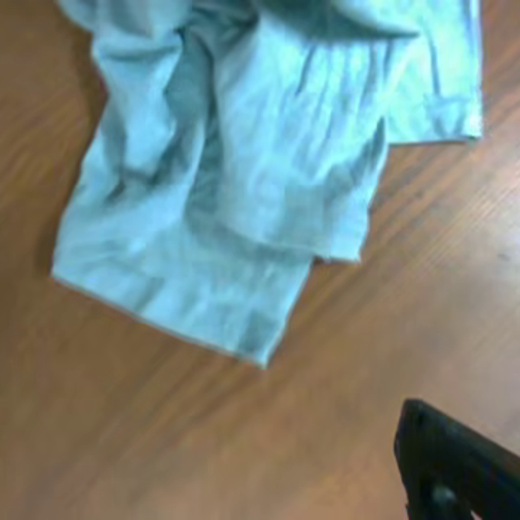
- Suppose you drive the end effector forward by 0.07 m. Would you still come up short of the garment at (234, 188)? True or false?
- True.
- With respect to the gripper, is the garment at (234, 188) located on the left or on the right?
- Right.
